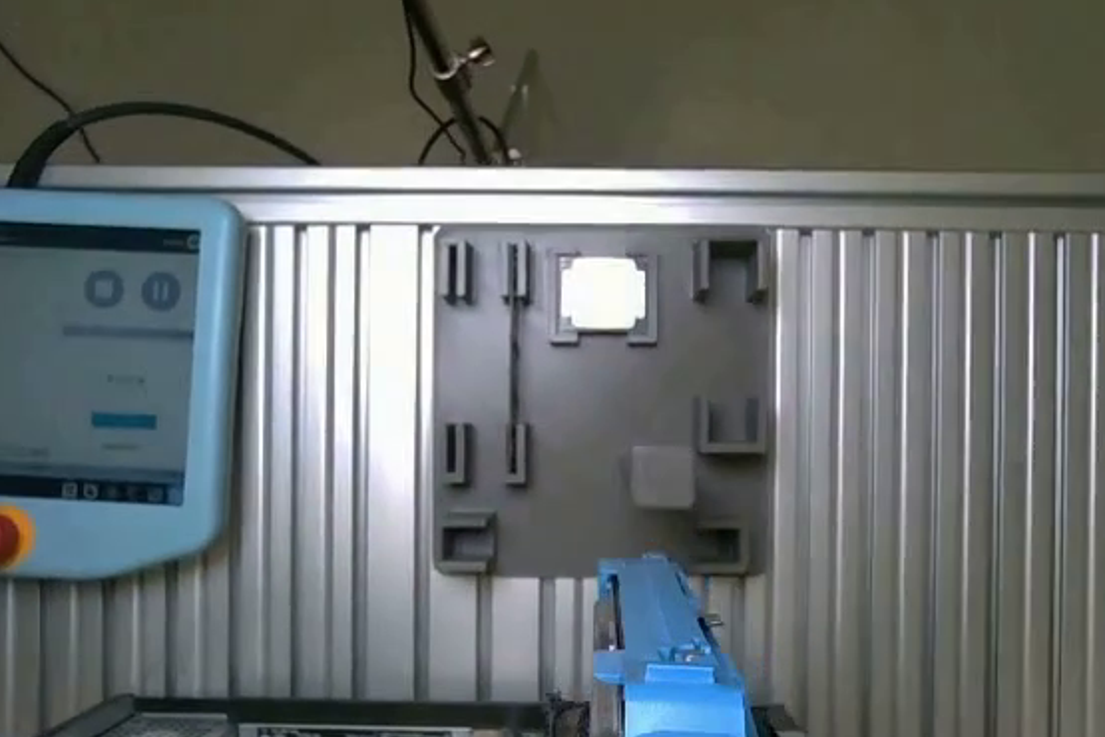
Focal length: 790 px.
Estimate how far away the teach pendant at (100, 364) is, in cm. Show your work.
Physical size ≈ 22.5 cm
Edges: (100, 194), (100, 578)
Size in pixels = 578 - 194 = 384 px
Depth = focal length × physical size / size in pixels = 790 × 22.5 / 384 = 46.3 cm
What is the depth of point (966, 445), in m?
0.49
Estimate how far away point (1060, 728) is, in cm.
48.9
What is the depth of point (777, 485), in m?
0.49
